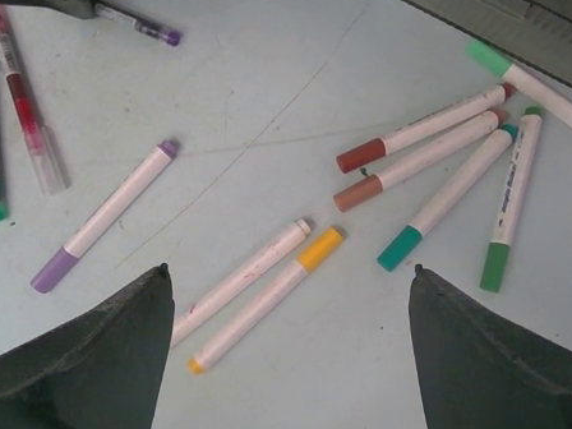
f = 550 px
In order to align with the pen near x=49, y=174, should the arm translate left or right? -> left
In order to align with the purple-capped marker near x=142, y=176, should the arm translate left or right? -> left
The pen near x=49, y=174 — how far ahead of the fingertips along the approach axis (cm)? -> 15.9 centimeters
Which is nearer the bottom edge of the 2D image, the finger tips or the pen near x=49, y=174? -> the finger tips
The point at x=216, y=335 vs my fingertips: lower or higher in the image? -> lower
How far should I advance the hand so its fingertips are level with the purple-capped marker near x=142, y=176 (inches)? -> 6.2 inches
